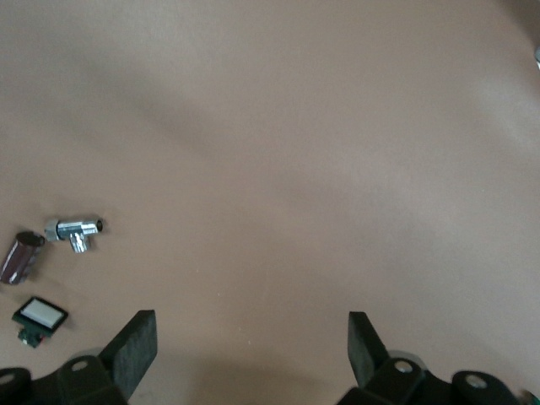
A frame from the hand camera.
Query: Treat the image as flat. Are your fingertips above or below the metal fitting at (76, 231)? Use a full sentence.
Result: The fingertips appear below the metal fitting at (76, 231) in the image.
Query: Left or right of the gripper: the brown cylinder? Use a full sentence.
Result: Measured against the claw, the brown cylinder lies left.
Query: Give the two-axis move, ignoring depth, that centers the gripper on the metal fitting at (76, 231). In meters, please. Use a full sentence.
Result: Relative to where the gripper currently aims, the metal fitting at (76, 231) lies 0.215 metres left and 0.015 metres up.
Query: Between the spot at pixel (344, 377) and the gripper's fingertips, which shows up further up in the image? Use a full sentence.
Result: The gripper's fingertips are further up in the image.
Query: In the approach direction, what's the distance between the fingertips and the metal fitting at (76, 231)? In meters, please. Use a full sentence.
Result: In the pointing direction, the distance still to close between the jaws and the metal fitting at (76, 231) is 0.210 metres.
